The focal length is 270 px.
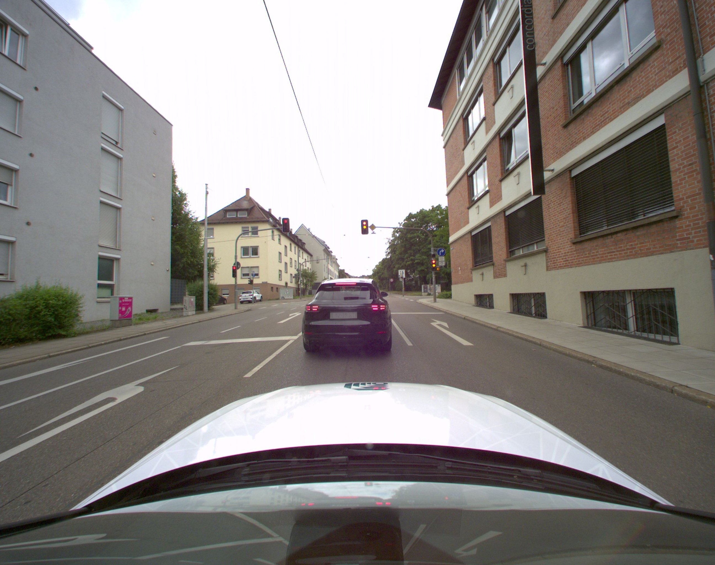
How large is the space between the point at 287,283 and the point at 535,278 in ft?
136

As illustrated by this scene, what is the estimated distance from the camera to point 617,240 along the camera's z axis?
680cm

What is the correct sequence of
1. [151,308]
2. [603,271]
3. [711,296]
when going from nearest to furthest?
[711,296]
[603,271]
[151,308]

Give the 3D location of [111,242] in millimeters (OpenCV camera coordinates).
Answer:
(-13155, -1977, 14043)

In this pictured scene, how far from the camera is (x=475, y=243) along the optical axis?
52.0 feet

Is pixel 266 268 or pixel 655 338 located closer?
pixel 655 338

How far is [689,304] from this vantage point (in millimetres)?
5317

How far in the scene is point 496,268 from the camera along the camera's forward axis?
1306 cm

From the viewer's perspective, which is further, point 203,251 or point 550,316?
point 203,251

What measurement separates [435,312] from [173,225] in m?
21.1

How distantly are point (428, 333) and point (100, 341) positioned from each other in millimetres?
10310

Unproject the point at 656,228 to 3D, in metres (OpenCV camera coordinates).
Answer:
(6.48, -1.14, 5.90)

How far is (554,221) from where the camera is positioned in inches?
355

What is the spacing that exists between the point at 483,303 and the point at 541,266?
5554 mm

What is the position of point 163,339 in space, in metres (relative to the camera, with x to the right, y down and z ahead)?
(-6.63, 1.91, 8.92)

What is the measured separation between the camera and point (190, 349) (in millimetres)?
7008

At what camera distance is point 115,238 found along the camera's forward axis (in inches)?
560

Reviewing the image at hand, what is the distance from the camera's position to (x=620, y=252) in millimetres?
6743

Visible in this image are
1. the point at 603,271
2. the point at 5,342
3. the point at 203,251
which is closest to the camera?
the point at 603,271

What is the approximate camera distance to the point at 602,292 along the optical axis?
7443 mm

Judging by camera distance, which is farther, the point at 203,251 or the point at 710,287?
the point at 203,251

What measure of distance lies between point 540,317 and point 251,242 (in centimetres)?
3642

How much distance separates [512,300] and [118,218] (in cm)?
2037
